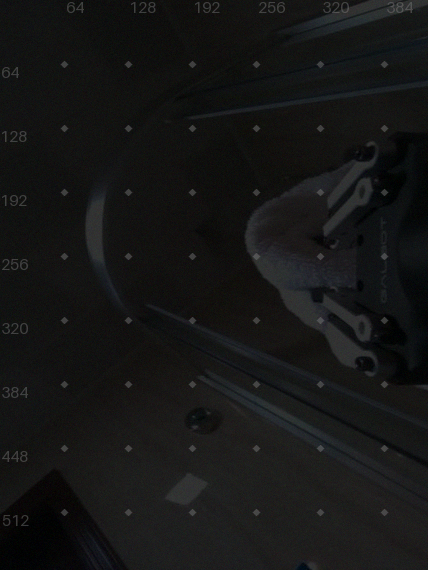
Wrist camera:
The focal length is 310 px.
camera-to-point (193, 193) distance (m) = 1.35
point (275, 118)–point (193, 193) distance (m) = 0.38
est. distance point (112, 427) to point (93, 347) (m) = 0.33
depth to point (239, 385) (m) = 1.13
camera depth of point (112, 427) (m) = 1.23
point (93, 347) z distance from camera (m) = 1.36
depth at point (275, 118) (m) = 1.22
